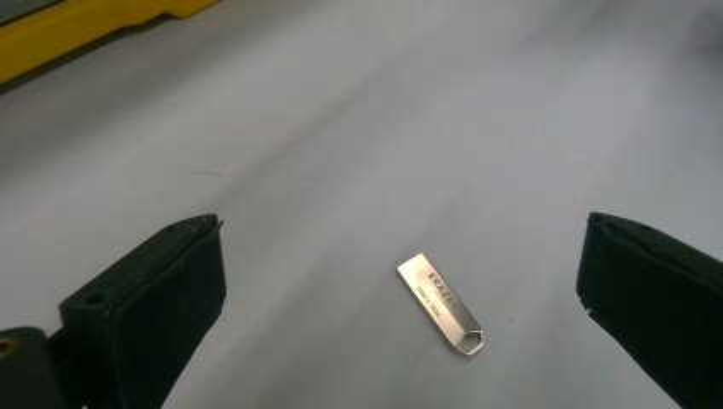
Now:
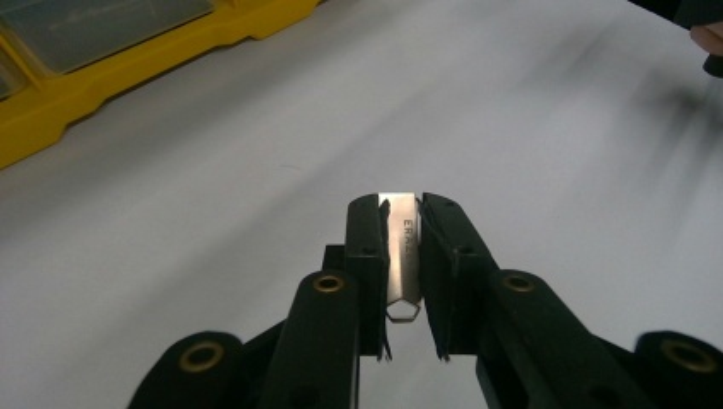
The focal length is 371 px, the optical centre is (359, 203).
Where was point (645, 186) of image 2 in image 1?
[715, 165]
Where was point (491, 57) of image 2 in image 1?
[484, 16]
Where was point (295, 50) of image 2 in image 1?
[229, 27]
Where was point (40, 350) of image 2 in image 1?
out of view
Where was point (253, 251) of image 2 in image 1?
hidden
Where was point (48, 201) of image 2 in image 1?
out of view
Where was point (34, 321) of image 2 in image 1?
out of view
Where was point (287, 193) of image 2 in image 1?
[197, 210]
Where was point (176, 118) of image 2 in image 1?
[59, 120]
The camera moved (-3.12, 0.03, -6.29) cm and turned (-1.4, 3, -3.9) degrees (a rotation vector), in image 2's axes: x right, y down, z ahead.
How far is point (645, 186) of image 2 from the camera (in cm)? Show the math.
Same point in image 1: (715, 165)
Lens distortion: small
Without the rotation = (715, 165) rotated by (1.4, -3, 3.9) degrees = (682, 180)
Disparity in x = 682 - 645 = 37 px
Pixels from centre = 682 - 359 = 323 px
Depth = (focal length * move right - pixels from centre * move ahead) / disparity = (371 * (-3.12) - 323 * (-6.29)) / 37 = (-1157.52 - (-2031.67)) / 37 = 874.15 / 37 = 23.6 cm
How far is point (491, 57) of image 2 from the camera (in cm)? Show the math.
Same point in image 1: (484, 16)
Lens distortion: small
Without the rotation = (484, 16) rotated by (1.4, -3, 3.9) degrees = (477, 16)
Disparity in y = 16 - 57 = -41 px
Pixels from centre = 16 - 203 = -187 px
Depth = (focal length * move down - pixels from centre * move ahead) / disparity = (371 * 0.03 - (-187) * (-6.29)) / (-41) = (11.13 - 1176.23) / (-41) = -1165.1 / (-41) = 28.4 cm
